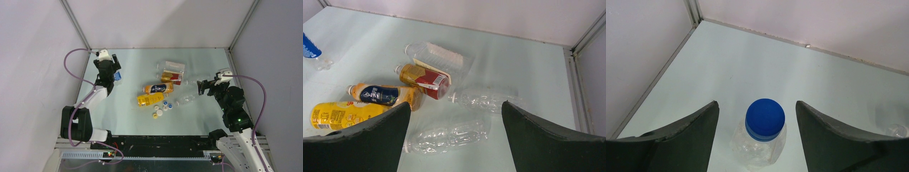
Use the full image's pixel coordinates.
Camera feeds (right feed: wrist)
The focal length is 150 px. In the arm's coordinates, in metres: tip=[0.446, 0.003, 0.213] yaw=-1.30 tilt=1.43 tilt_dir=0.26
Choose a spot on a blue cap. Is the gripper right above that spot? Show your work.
Blue cap: at (765, 116)
Spot straight below the gripper: (749, 144)
Gap right in the image: about 0.005 m
Gap up in the image: about -0.023 m (as if seen from straight overhead; perspective puts the point's pixel above the landing spot)
Image right, in the arm's axes = (cos(yaw), sin(yaw)) = (cos(-1.30), sin(-1.30)) = (0.267, -0.964)
Image up, in the arm's axes = (-sin(yaw), cos(yaw)) = (0.964, 0.267)
Move = gap right * image right + gap up * image up = 0.005 * (0.267, -0.964) + (-0.023) * (0.964, 0.267) = (-0.021, -0.011) m
Goal = tip + move = (0.446, 0.003) + (-0.021, -0.011) = (0.425, -0.008) m
Distance to move = sqrt((-0.021)^2 + (-0.011)^2) = 0.024 m
Lined up (within 0.02 m)? 0.024 >= 0.02, so no
